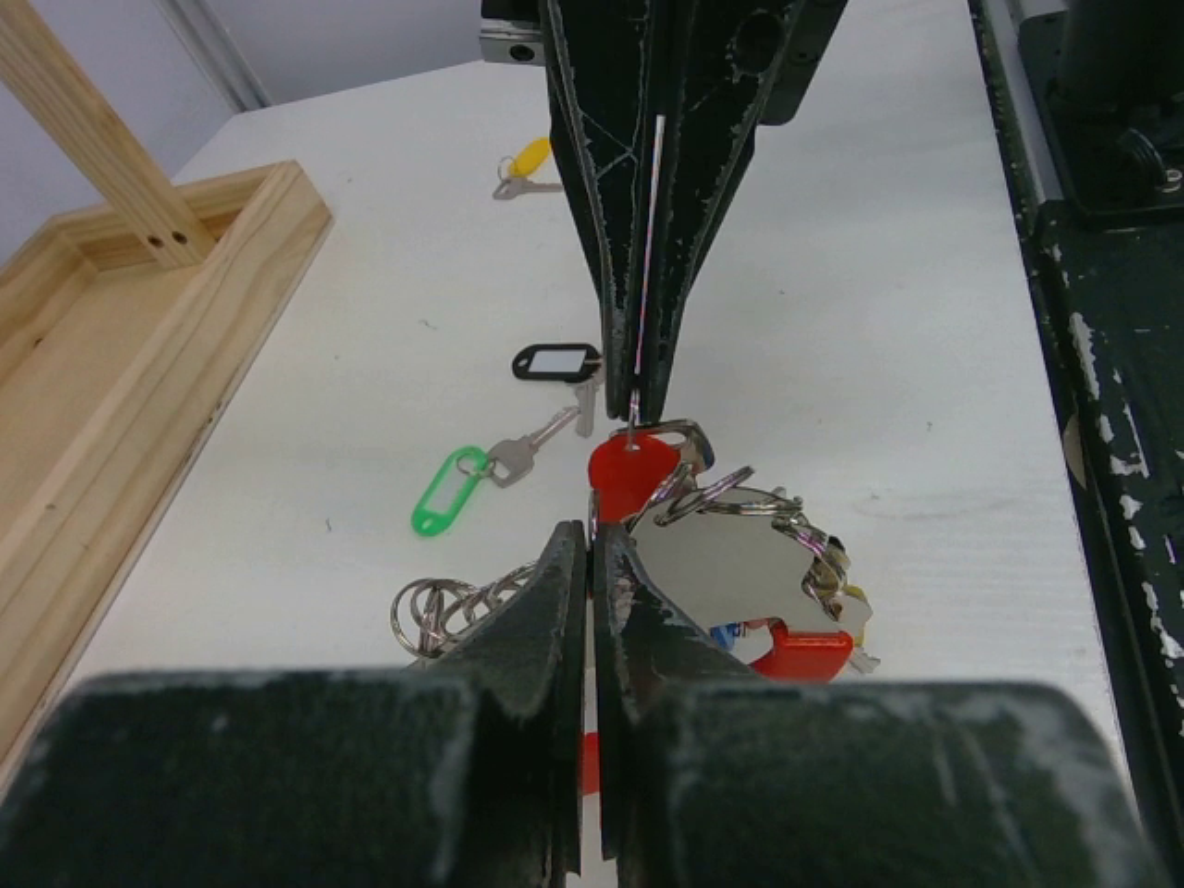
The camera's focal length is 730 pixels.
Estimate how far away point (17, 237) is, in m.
0.593
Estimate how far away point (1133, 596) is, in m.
0.221
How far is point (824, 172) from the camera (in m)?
0.404
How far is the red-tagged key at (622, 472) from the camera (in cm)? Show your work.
Physical size: about 1.8 cm
Edge pixels: (599, 501), (653, 437)
Apparent size = sqrt((653 - 599)^2 + (501 - 437)^2) = 84 px
Distance = focal length * physical size / apparent size = 730 * 1.8 / 84 = 15.6 cm
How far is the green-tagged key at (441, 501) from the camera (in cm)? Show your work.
Physical size: about 4.8 cm
Edge pixels: (420, 535), (477, 448)
Apparent size = sqrt((477 - 420)^2 + (535 - 448)^2) = 104 px
Distance = focal length * physical size / apparent size = 730 * 4.8 / 104 = 33.7 cm
